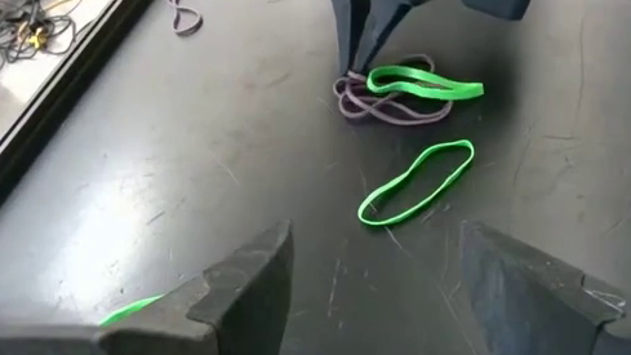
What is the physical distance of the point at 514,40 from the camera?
271 mm

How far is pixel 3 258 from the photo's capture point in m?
0.33

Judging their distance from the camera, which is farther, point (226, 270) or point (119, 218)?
point (119, 218)

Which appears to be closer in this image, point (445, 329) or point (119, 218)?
point (445, 329)

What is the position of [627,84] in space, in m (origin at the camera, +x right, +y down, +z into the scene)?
(0.182, -0.054, 0.230)

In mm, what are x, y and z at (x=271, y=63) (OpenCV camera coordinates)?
(-35, -92, 337)

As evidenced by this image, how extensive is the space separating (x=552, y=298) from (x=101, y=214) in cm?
31.7

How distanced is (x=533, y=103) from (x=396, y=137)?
0.09 meters

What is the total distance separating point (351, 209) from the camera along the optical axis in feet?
0.82

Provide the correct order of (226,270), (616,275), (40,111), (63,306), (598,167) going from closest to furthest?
(226,270), (616,275), (598,167), (63,306), (40,111)

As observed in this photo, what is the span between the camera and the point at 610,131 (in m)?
0.22

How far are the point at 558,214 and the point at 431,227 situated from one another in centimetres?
6.5

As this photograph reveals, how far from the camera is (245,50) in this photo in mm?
357

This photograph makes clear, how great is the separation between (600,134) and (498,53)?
0.279ft

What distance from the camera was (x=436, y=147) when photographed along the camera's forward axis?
0.814ft

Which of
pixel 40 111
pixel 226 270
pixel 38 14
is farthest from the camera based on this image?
pixel 38 14

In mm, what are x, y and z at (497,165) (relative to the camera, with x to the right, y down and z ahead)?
(104, -7, 233)

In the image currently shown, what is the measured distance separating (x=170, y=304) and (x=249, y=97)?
0.28 meters

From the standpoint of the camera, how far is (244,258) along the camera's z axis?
3.26 inches

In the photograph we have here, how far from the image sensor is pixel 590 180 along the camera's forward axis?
21.2 centimetres

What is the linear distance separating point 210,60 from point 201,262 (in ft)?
0.61

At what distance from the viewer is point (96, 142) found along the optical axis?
1.183ft

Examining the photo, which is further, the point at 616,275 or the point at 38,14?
the point at 38,14
